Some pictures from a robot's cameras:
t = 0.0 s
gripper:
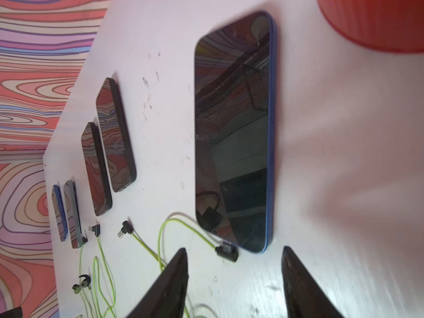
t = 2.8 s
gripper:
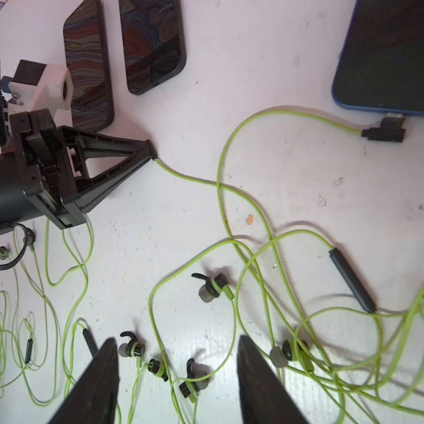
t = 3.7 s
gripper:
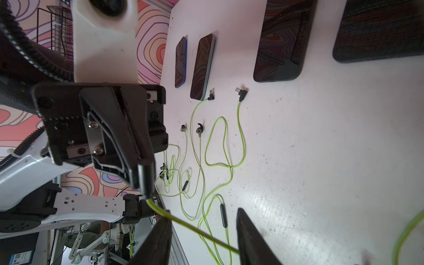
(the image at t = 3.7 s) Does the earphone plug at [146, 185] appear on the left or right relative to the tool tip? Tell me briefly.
The earphone plug at [146, 185] lies to the gripper's left.
